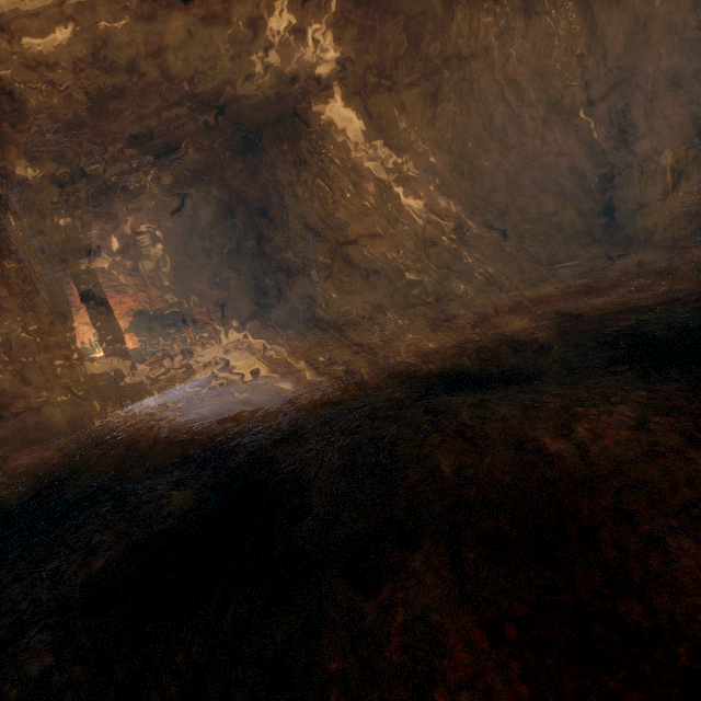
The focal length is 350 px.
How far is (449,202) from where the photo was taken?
819cm

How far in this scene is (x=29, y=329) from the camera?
4691 millimetres

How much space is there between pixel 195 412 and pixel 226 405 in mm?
289

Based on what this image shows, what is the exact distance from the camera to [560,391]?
1939 millimetres

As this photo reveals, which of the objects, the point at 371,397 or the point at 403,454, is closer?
the point at 403,454

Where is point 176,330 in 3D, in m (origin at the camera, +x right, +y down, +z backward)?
(-6.86, -0.80, -13.85)

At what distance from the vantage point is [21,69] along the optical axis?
4488 millimetres

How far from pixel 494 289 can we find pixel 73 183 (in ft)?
29.7

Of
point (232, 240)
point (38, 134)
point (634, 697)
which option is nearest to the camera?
point (634, 697)

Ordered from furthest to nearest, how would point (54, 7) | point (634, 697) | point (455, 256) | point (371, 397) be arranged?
point (455, 256) > point (54, 7) > point (371, 397) > point (634, 697)

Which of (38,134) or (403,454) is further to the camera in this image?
(38,134)

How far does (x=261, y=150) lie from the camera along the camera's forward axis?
320 inches

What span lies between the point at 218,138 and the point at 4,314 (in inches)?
211

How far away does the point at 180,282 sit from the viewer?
14203 mm

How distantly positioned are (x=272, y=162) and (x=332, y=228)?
267 cm

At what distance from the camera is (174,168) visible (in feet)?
27.2

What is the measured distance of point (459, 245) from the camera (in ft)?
28.5

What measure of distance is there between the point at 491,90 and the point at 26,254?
9748 millimetres

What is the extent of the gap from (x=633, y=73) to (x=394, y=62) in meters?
6.00

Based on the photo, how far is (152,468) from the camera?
99.7 inches

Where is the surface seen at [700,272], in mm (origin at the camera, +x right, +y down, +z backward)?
(4236, -948, -4242)

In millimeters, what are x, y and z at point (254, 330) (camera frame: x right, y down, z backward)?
(-3281, -694, -12000)

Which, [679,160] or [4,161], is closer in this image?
[4,161]
